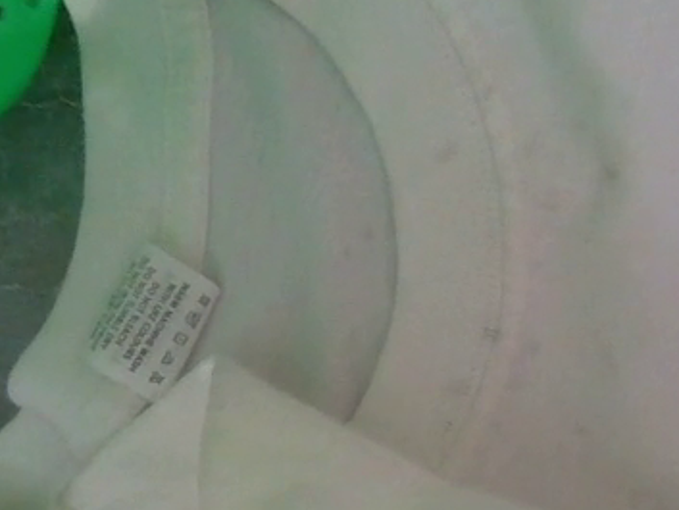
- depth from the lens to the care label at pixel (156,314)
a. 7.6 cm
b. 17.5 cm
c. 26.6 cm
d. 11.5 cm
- b
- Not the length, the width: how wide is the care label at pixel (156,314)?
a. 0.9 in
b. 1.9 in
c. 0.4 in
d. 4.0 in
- a
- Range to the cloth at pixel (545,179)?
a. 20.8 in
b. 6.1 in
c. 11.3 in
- b
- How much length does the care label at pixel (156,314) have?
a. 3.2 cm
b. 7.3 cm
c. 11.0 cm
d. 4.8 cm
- a
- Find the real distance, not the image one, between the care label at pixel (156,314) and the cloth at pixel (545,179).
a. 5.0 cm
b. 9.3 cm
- b
